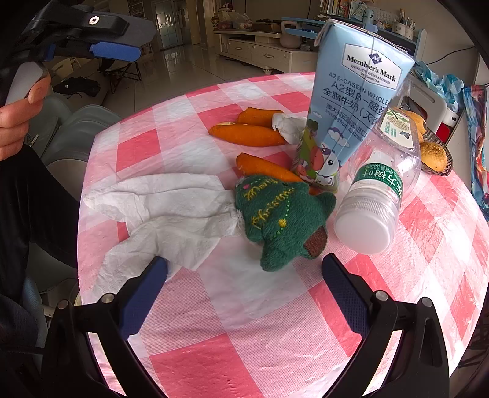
Between the blue milk carton seen at (x=360, y=69) and the white tissue seen at (x=175, y=217), the one lying at greater depth is the white tissue.
Edge to edge, the green knitted toy seen at (x=281, y=213) spans 0.050 metres.
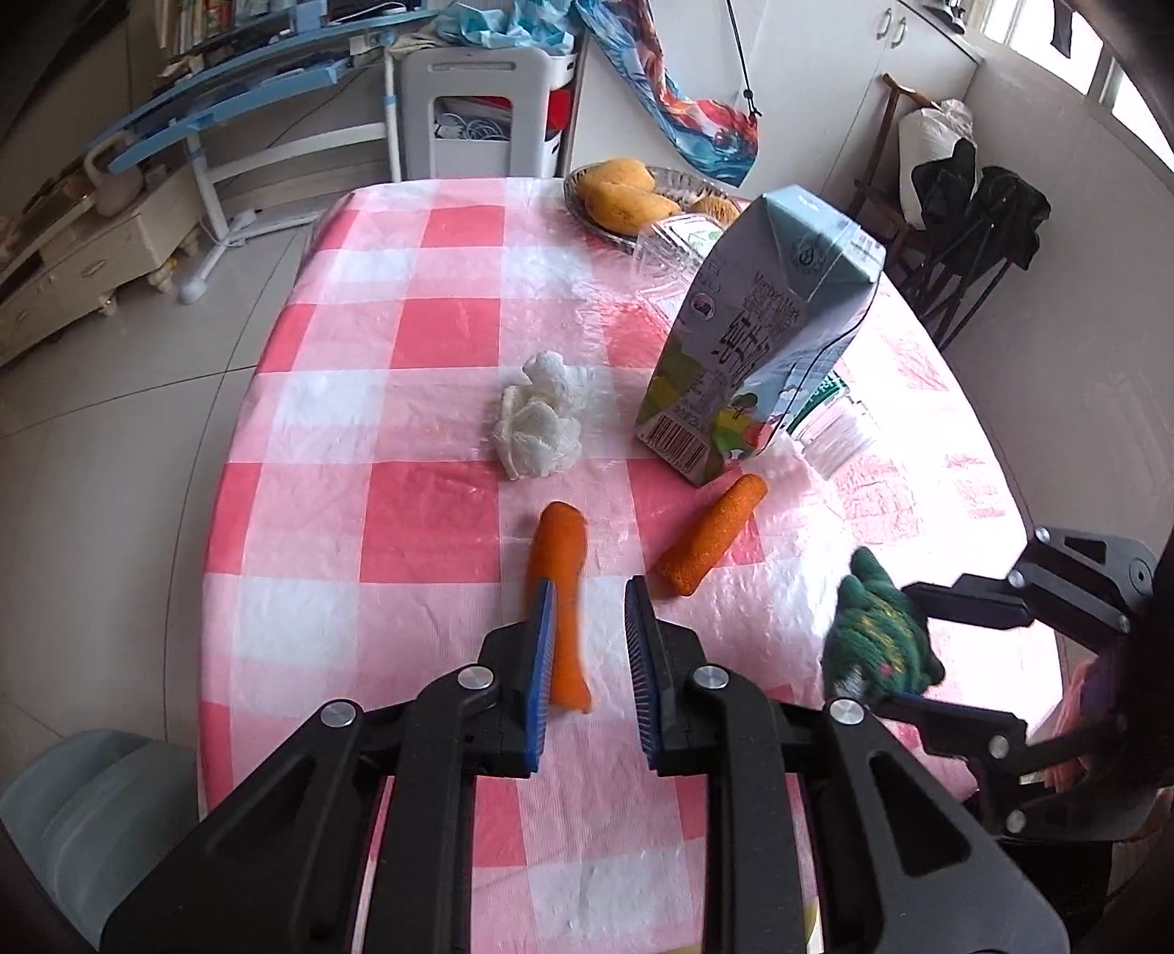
Edge to edge, the white tissue seen at (x=536, y=435) spans 0.035 metres.
